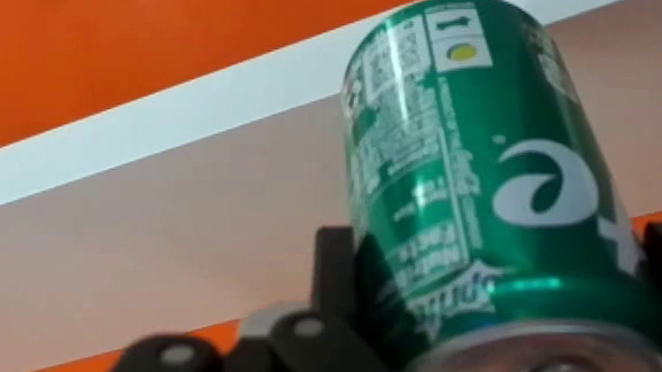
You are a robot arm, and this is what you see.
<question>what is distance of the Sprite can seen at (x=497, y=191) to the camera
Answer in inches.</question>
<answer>5.4 inches.</answer>
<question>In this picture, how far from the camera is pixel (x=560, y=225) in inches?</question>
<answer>5.2 inches.</answer>
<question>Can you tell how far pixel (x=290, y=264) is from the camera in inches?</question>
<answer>16.7 inches.</answer>
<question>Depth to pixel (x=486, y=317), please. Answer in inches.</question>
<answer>4.9 inches.</answer>
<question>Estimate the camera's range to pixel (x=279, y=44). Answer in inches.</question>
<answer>23.8 inches.</answer>
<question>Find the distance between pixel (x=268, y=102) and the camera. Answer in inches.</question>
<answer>11.7 inches.</answer>
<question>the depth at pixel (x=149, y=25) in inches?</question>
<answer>25.9 inches.</answer>
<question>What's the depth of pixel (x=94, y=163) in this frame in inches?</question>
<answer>12.6 inches.</answer>
